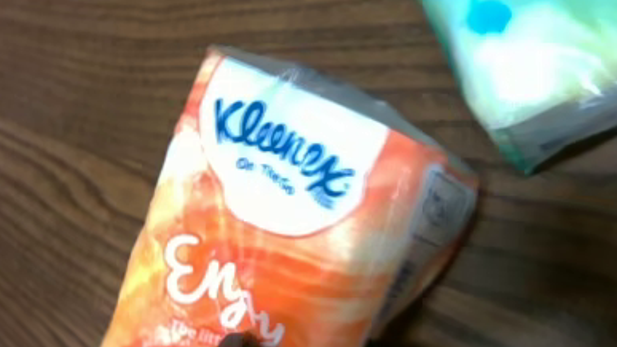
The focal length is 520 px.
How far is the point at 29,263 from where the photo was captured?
17.4 cm

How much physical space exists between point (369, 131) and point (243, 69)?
0.03 metres

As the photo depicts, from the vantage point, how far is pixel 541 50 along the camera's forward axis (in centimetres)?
7.2

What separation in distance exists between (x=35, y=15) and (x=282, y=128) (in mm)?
172

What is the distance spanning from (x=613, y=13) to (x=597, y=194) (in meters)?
0.03

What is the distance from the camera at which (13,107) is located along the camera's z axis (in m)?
0.20

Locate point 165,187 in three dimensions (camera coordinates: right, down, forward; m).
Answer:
(-0.028, 0.003, 0.101)

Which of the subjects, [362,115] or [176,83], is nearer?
[362,115]

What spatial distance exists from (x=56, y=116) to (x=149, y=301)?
115 millimetres

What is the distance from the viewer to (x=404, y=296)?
0.09 meters

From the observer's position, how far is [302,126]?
88mm

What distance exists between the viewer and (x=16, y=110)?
202 millimetres

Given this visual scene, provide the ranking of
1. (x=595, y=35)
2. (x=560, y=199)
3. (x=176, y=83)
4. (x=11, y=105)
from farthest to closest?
(x=11, y=105) > (x=176, y=83) > (x=560, y=199) > (x=595, y=35)

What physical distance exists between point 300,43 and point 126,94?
6.6 cm

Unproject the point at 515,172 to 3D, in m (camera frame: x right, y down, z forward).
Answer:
(0.039, 0.000, 0.096)

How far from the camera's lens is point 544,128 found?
77 millimetres

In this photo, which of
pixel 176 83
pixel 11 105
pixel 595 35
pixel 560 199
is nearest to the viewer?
pixel 595 35

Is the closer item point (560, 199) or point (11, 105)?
point (560, 199)

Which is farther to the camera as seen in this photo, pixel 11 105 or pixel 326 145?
pixel 11 105

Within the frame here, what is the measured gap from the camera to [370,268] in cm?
8.0

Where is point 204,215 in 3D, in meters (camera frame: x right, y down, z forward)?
(-0.019, 0.008, 0.093)

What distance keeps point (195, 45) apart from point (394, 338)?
0.10 meters

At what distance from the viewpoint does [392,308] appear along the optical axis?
3.48 inches
